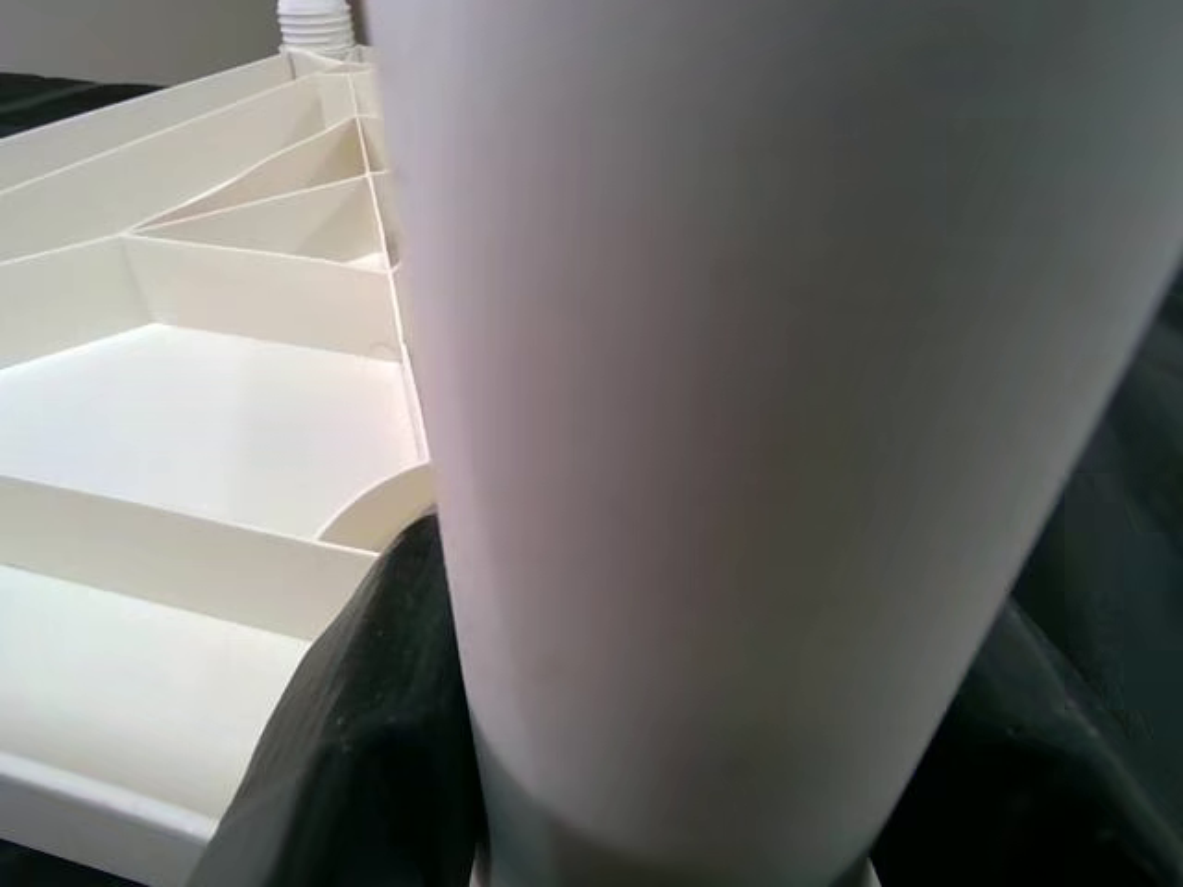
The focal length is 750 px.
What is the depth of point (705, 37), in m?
0.038
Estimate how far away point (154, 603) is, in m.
0.154
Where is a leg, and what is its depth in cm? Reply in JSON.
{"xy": [740, 368], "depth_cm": 4.6}
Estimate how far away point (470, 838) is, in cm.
6.2
